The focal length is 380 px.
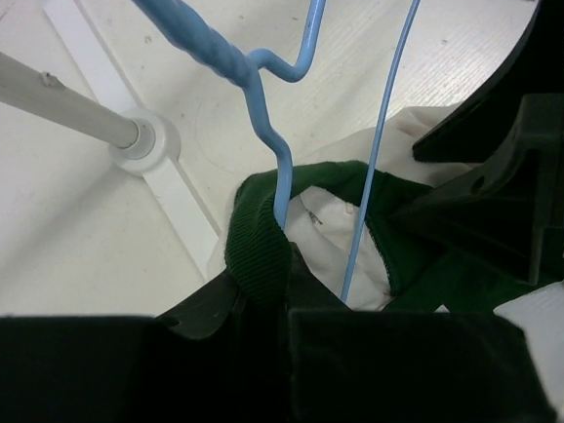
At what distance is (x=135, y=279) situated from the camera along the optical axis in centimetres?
35.5

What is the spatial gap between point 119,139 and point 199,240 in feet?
0.336

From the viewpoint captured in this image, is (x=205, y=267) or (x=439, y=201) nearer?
(x=439, y=201)

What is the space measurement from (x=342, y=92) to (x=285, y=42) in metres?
0.069

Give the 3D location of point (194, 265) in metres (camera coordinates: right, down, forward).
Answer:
(-0.079, 0.049, 0.344)

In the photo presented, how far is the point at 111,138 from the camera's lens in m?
0.285

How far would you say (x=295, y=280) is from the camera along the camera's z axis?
0.102 metres

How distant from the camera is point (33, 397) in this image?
3.1 centimetres

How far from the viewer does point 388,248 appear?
228 millimetres

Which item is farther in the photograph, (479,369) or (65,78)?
(65,78)

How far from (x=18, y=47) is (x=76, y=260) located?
225mm

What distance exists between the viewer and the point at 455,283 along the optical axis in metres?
0.243

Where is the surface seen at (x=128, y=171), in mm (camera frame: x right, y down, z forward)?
(-134, -35, 332)

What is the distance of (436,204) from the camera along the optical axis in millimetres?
183

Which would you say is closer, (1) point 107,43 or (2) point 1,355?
(2) point 1,355

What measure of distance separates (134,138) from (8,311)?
0.762 feet

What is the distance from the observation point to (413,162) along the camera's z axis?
0.265 m

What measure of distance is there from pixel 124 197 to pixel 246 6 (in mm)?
209

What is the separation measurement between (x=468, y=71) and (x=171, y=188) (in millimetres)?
267

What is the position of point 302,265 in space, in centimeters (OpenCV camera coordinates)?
(0.6, 1.6, 11.6)

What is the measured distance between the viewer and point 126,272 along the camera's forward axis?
356mm

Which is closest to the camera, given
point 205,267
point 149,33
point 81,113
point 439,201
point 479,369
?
point 479,369

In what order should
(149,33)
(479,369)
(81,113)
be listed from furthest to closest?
(149,33) > (81,113) > (479,369)
